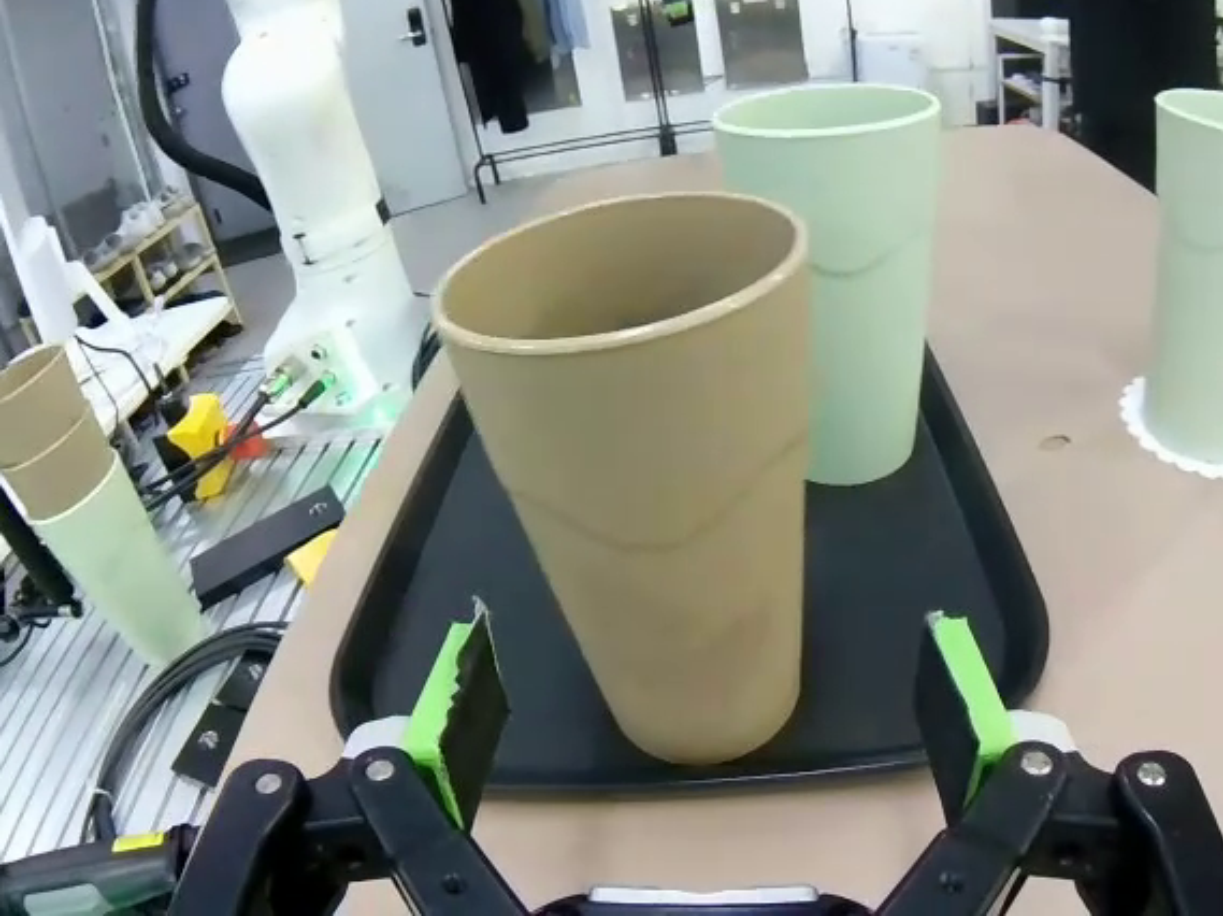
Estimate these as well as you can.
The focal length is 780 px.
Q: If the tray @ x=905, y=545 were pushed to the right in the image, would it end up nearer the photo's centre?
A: no
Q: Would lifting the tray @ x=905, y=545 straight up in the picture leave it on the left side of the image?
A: no
